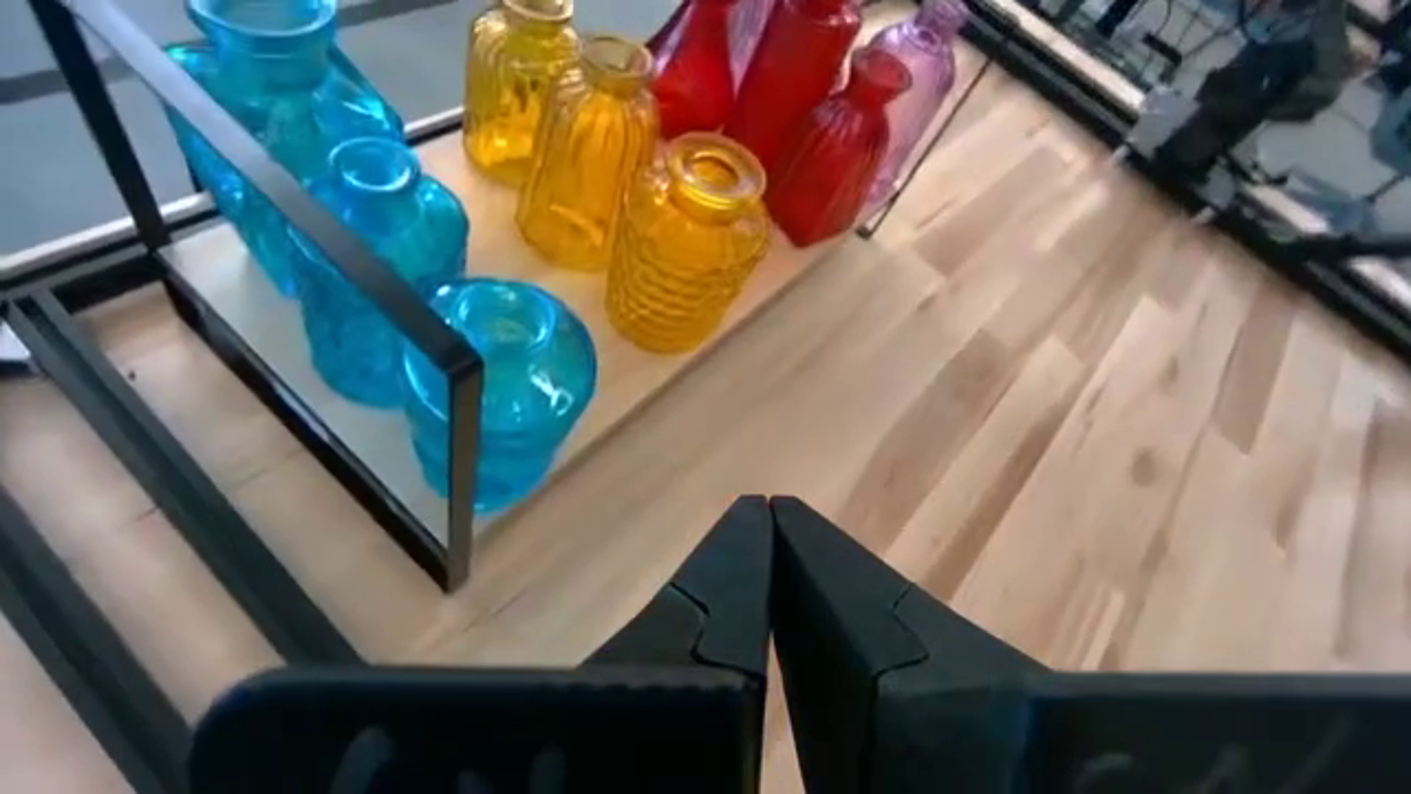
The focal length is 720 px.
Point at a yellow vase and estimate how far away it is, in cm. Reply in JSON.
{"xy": [693, 241], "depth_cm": 30.7}
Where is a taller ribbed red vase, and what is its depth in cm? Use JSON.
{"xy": [766, 124], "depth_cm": 43.2}
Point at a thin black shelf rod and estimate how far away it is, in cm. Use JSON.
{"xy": [188, 497], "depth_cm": 29.1}
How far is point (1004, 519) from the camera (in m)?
0.44
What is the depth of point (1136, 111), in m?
0.80
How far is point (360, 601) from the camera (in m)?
0.30
